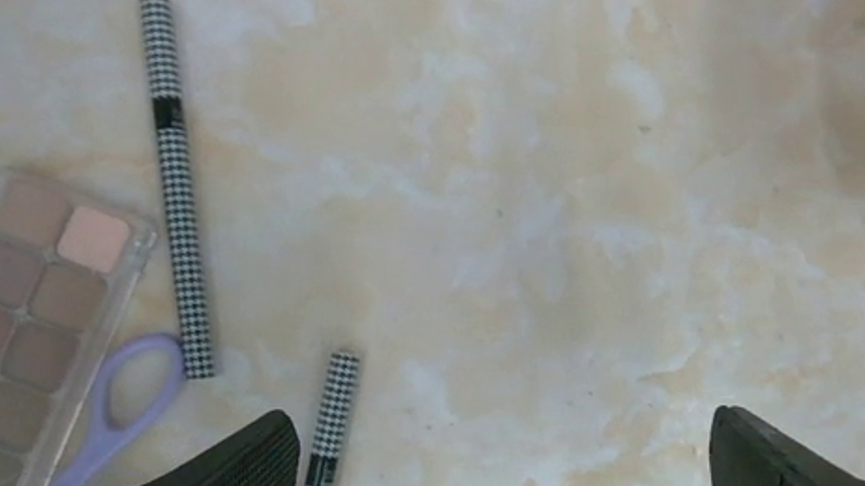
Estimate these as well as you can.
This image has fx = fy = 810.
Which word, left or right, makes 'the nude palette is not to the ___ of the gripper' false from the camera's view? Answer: left
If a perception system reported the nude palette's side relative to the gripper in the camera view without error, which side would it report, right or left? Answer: left
